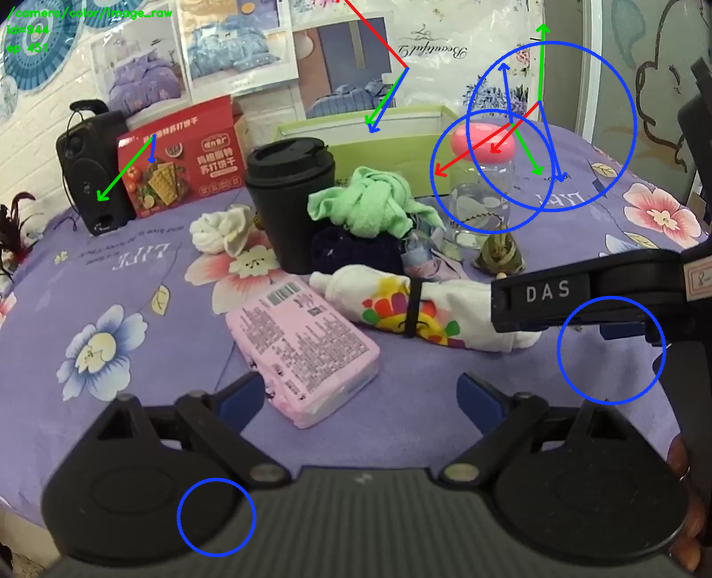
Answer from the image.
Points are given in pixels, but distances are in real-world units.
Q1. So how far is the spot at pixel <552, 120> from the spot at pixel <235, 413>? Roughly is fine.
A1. 835 mm

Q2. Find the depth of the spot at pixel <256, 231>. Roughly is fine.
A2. 395 mm

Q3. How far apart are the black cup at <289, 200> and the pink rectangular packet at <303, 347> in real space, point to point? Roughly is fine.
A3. 129 mm

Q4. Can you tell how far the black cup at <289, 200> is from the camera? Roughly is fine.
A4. 267 mm

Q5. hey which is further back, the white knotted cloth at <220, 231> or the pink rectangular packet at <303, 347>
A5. the white knotted cloth

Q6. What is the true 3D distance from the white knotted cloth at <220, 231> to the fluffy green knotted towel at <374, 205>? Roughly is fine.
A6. 197 mm

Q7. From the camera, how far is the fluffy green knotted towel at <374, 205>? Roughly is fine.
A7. 267 mm

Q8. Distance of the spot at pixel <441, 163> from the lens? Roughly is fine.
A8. 392 mm

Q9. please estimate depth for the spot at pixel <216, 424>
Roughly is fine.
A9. 75 mm

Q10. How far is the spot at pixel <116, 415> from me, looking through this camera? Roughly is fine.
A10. 71 mm

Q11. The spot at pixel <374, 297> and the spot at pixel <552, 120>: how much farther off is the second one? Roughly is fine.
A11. 373 mm

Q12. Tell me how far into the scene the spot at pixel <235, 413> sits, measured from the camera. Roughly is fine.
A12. 110 mm

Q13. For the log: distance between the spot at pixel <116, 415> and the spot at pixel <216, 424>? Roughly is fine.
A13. 34 mm

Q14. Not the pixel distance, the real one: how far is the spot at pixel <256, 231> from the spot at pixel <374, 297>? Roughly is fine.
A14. 227 mm

